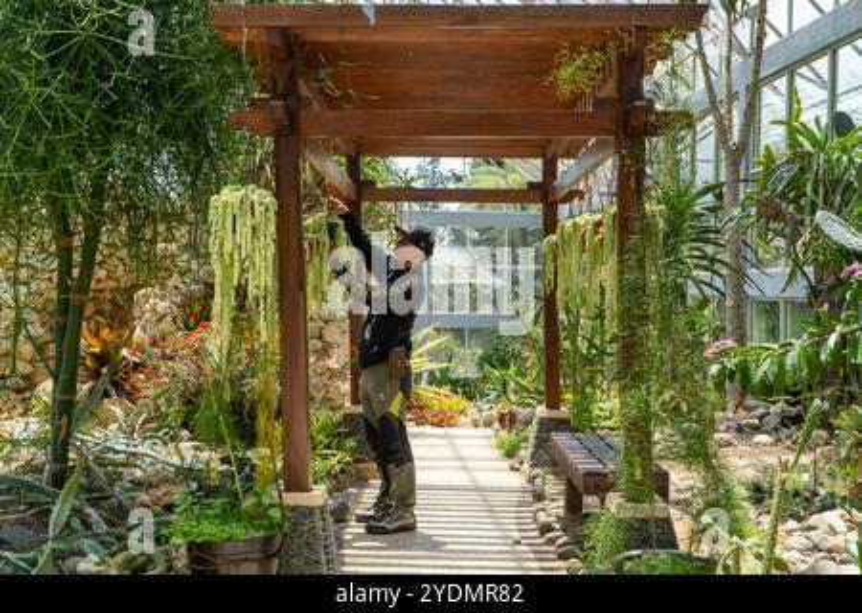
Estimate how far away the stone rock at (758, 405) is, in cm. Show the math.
Edges: (743, 404), (769, 407)
Real size: about 22.6 cm
Apparent size = sqrt((769 - 743)^2 + (407 - 404)^2) = 26 px
Focal length: about 960 px
Distance from the camera = focal length * real size / apparent size = 960 * 22.6 / 26 = 834.5 cm
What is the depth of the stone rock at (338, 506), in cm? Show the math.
Edges: (339, 493), (339, 523)
Real size: about 15.5 cm
Apparent size = 523 - 493 = 30 px
Distance from the camera = focal length * real size / apparent size = 960 * 15.5 / 30 = 496.0 cm
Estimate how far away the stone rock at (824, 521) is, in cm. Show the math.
Edges: (806, 523), (847, 523)
Real size: about 18.8 cm
Apparent size = 847 - 806 = 41 px
Distance from the camera = focal length * real size / apparent size = 960 * 18.8 / 41 = 440.2 cm
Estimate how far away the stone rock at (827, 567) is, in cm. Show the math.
Edges: (801, 571), (860, 571)
Real size: about 19.1 cm
Apparent size = 860 - 801 = 59 px
Distance from the camera = focal length * real size / apparent size = 960 * 19.1 / 59 = 310.8 cm
